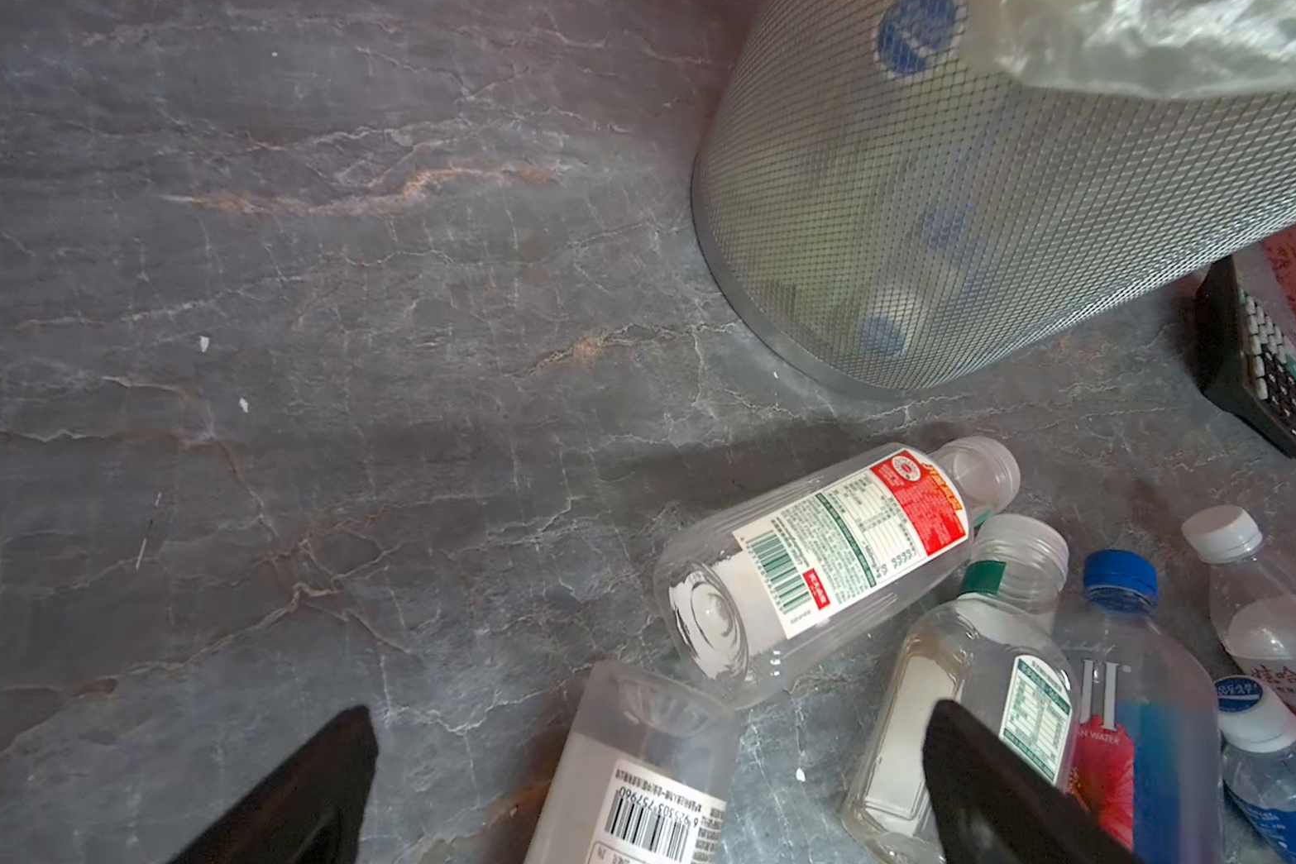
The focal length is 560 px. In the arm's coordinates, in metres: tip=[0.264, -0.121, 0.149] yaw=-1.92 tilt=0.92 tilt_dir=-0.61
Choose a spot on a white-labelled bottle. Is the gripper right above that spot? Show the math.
White-labelled bottle: pixel (624, 843)
Spot straight below the gripper: (526, 706)
Gap right in the image ≈ 0.024 m
Gap up in the image ≈ -0.033 m
Image right, in the arm's axes = (cos(yaw), sin(yaw)) = (cos(-1.92), sin(-1.92)) = (-0.342, -0.940)
Image up, in the arm's axes = (-sin(yaw), cos(yaw)) = (0.940, -0.342)
Move = gap right × image right + gap up × image up = 0.024 × (-0.342, -0.940) + (-0.033) × (0.940, -0.342) = (-0.039, -0.011) m
Target = tip + move = (0.264, -0.121) + (-0.039, -0.011) = (0.225, -0.132) m
Distance to move = √((-0.039)² + (-0.011)²) = 0.041 m
Lined up (within 0.02 m)? 0.041 ≥ 0.02, so no
